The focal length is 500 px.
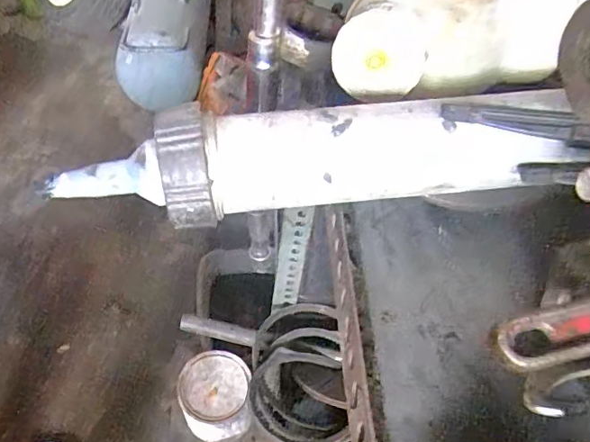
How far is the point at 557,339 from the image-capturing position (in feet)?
0.74

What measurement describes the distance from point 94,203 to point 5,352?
473mm

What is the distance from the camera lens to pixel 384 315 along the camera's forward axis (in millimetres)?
281

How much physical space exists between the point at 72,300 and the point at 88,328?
108 mm

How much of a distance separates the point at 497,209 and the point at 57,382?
1.20 meters

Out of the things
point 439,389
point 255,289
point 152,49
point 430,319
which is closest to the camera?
point 439,389

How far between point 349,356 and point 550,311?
9.4 centimetres

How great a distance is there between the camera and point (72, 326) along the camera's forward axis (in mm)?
1275

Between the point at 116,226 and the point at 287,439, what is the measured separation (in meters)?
1.00

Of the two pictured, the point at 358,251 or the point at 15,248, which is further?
the point at 15,248

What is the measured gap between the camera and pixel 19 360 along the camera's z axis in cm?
121.5

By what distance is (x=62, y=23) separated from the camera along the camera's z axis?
2030 mm

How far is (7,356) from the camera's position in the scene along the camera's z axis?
1218 millimetres

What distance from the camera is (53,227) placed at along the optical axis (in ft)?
4.78

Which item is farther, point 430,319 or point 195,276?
point 195,276

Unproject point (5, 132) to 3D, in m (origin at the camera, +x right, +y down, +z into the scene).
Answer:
(-1.021, -0.310, 1.729)

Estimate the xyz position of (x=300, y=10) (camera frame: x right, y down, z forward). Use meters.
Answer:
(0.003, -0.168, 0.427)

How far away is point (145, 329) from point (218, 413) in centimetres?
39.7

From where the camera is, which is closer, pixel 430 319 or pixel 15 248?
pixel 430 319

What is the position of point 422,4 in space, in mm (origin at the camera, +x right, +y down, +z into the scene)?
(73, -124, 315)

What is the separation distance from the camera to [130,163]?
0.27m

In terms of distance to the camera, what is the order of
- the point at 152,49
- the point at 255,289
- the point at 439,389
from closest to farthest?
the point at 439,389 < the point at 255,289 < the point at 152,49

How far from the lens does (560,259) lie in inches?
10.99
